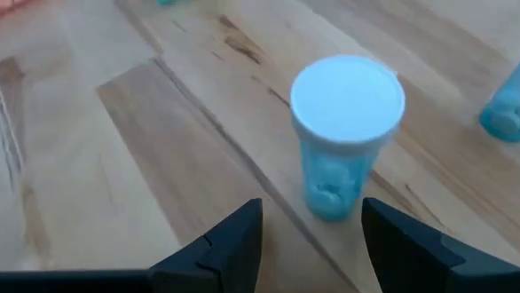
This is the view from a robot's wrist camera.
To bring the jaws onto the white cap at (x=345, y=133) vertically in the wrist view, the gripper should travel 4.0 cm up.
